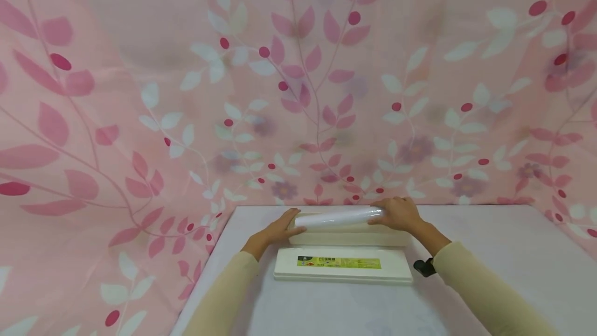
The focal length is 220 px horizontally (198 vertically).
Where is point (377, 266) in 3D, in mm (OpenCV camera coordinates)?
(193, 271, 543)

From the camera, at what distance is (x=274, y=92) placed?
0.55m

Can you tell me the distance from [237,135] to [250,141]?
4.3 cm

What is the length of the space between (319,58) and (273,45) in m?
0.10

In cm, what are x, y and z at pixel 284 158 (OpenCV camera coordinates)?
(-5.1, -3.5, 68.3)

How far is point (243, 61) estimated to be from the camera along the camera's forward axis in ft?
1.65

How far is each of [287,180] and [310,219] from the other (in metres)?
0.17

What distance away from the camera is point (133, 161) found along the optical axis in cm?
39.5

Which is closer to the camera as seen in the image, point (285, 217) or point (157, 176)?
point (157, 176)

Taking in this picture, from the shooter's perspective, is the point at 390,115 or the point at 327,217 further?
the point at 327,217

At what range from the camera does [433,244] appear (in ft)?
1.45

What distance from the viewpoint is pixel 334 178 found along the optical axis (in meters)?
0.71

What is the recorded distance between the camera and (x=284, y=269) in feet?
1.83

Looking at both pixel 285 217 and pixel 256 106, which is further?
pixel 285 217

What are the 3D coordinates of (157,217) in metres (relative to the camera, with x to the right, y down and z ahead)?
(-0.301, 0.115, 0.461)

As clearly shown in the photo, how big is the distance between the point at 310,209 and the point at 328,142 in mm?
248

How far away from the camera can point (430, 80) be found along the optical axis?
0.50m

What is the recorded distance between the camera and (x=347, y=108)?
558mm

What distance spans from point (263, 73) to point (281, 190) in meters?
0.42

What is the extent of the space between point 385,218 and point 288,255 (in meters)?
0.28

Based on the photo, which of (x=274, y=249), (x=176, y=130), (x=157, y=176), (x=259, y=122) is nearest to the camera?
(x=157, y=176)

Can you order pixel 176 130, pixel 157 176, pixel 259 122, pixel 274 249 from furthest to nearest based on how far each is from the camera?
pixel 274 249, pixel 259 122, pixel 176 130, pixel 157 176

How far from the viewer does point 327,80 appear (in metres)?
0.52
